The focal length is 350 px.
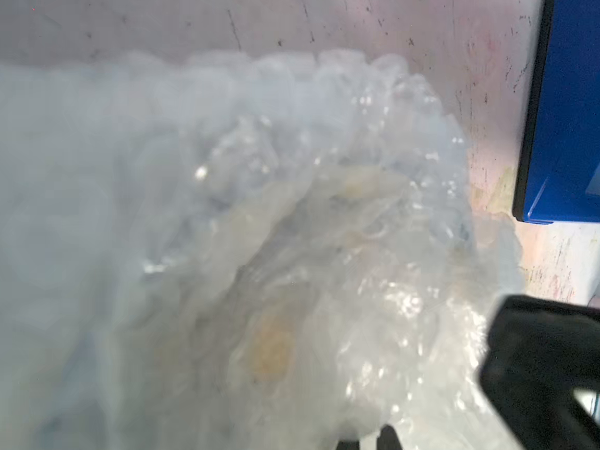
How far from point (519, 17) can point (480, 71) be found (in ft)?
0.183

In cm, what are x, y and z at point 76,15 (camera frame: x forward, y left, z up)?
(9.2, 4.9, 4.5)

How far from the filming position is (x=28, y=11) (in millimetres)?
88

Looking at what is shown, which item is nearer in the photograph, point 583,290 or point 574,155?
point 574,155

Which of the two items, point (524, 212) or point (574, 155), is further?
point (524, 212)

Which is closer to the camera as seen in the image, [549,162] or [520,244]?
[549,162]

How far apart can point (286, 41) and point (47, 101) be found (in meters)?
0.065

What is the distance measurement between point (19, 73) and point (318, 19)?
0.270ft

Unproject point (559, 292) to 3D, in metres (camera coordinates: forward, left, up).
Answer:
(0.312, -0.265, -0.065)

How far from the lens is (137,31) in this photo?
0.098 m

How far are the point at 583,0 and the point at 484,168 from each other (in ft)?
0.396

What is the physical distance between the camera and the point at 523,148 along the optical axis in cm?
22.1

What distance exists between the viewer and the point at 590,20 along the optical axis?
0.188m

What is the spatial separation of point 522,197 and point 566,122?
0.171 ft

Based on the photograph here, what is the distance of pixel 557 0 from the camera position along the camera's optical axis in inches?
8.05

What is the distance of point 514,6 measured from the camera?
0.633 feet

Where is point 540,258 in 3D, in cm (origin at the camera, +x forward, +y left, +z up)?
(27.0, -20.9, -2.8)

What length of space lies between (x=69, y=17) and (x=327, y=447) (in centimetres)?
11.5

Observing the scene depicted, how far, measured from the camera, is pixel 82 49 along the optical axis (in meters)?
0.093

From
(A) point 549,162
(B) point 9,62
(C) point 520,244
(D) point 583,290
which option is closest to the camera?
(B) point 9,62

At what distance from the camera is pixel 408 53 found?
149mm

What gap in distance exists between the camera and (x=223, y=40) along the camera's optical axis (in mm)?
108

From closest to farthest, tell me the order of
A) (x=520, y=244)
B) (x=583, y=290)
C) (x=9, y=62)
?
(x=9, y=62) → (x=520, y=244) → (x=583, y=290)
